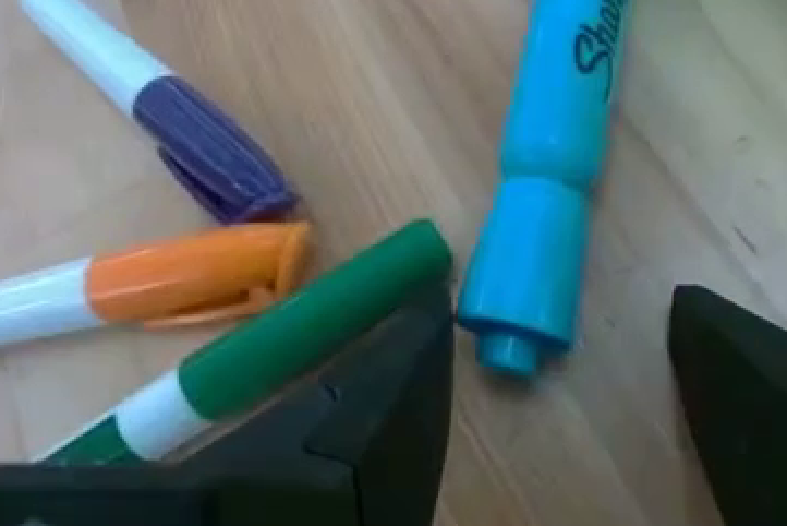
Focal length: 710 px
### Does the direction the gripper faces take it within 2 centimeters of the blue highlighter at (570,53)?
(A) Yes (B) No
B

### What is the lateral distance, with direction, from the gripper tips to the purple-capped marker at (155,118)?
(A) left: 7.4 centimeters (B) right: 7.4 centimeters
A

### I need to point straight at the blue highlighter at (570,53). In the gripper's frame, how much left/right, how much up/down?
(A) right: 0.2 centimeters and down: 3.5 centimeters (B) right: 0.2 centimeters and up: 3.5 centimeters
B

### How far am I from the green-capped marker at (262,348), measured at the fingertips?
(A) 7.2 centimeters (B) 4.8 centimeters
B

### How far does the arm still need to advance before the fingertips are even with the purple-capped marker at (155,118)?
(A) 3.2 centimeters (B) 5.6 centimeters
A

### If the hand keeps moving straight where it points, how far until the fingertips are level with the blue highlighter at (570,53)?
2.0 centimeters

